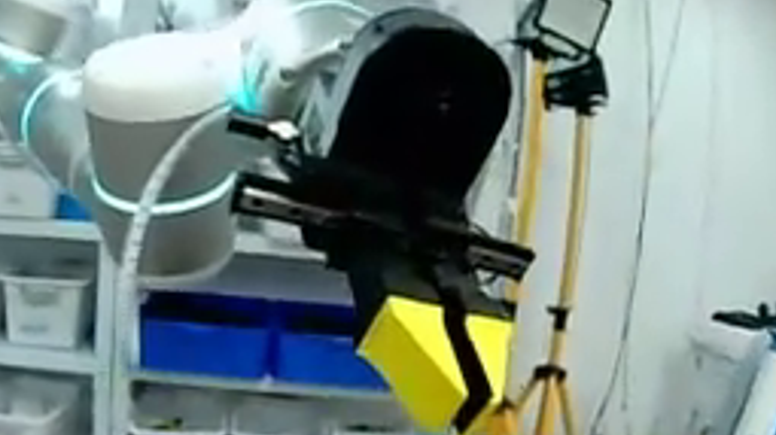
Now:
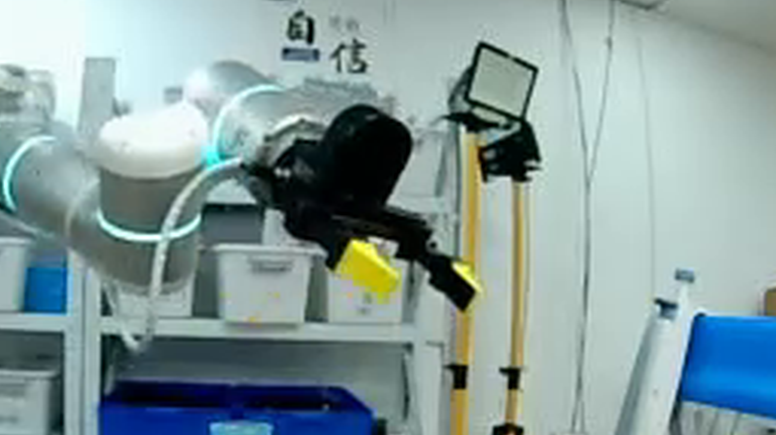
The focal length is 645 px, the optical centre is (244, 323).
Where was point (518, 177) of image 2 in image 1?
[582, 111]
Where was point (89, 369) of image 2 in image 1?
[122, 283]
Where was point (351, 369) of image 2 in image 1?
hidden
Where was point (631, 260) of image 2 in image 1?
[687, 210]
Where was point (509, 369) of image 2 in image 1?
[557, 309]
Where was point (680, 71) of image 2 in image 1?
[752, 21]
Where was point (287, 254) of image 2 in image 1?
hidden
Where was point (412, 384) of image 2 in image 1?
hidden
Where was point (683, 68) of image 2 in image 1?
[756, 18]
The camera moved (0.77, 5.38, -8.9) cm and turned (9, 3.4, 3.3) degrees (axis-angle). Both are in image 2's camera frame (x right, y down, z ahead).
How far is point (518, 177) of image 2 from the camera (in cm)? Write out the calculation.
In image 1: (582, 111)
Lens distortion: too large to triangulate
Depth ≈ 208.5 cm
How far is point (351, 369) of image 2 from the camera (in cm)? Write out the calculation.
In image 1: hidden, so can't triangulate
Depth ≈ 255.3 cm
